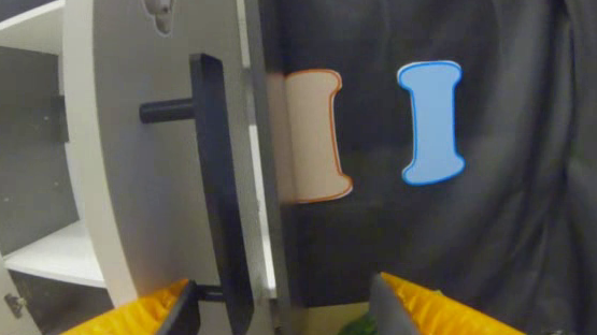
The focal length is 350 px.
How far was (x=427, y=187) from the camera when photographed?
687 mm

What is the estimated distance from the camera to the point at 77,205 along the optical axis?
670 mm

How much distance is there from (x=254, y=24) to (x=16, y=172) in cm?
54.6

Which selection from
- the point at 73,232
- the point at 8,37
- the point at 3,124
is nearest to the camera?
the point at 8,37

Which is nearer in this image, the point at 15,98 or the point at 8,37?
the point at 8,37

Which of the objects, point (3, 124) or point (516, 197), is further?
point (516, 197)

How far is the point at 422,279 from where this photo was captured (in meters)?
0.74

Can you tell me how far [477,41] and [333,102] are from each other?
0.35m

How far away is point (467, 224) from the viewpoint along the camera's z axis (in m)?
0.70

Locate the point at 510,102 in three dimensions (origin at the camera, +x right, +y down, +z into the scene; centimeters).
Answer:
(46.5, -14.9, 63.4)

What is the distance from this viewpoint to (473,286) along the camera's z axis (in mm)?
736

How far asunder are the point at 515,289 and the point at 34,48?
1323mm

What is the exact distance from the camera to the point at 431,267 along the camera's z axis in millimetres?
727

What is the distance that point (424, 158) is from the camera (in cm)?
67.5

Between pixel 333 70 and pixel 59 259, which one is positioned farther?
pixel 333 70

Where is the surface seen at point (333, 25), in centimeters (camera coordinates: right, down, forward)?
(7.5, -31.9, 62.6)

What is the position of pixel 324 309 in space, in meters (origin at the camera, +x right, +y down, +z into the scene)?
(0.067, 0.391, 0.765)

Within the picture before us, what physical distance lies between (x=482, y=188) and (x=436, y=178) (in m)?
0.12

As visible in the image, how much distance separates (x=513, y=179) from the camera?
0.67 meters

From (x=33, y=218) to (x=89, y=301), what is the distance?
0.821ft

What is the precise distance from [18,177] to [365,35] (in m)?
0.75

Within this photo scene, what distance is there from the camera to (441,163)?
67.5 centimetres

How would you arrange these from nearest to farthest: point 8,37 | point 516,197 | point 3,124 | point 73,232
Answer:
point 8,37, point 3,124, point 73,232, point 516,197
